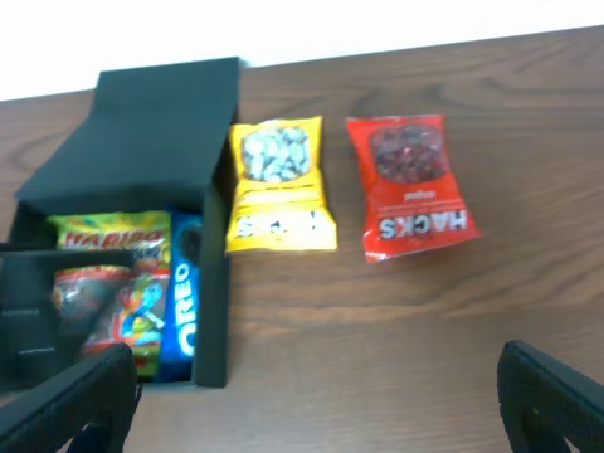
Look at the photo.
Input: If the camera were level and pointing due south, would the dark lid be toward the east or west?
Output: east
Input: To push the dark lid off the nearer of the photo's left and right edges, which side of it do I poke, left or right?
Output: right
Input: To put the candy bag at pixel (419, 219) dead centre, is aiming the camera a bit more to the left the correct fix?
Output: no
